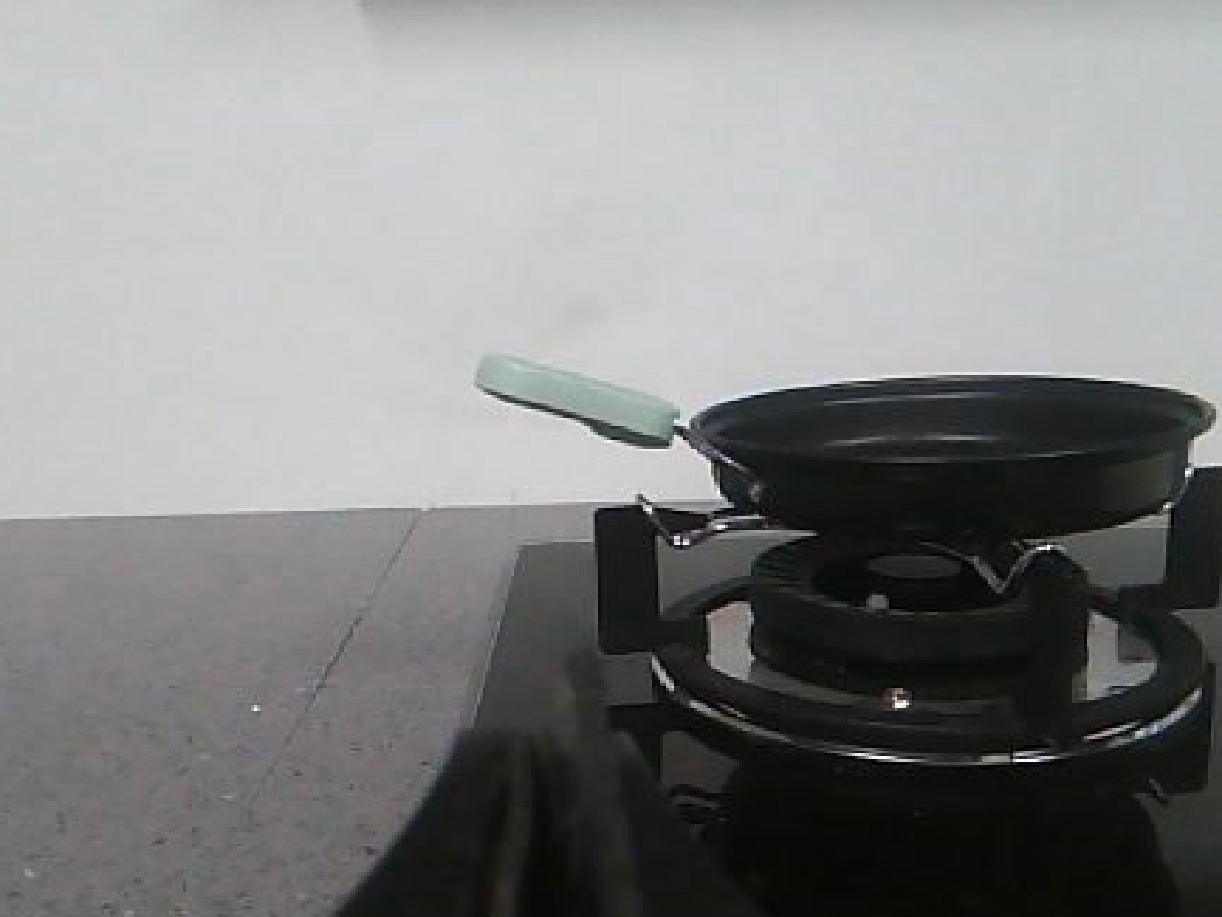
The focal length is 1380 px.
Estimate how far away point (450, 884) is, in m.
0.093
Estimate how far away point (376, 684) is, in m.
0.493
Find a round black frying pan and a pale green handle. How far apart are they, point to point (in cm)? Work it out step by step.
Round black frying pan: pixel (952, 464), depth ≈ 37.6 cm
Pale green handle: pixel (639, 418), depth ≈ 42.2 cm
Difference in the image plane ≈ 8.3 cm
Depth difference = 42.2 - 37.6 = 4.6 cm
Straight-line distance = √(difference in the image plane² + depth difference²) = √(8.3² + 4.6²) = 9.5 cm
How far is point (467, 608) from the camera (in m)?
0.576
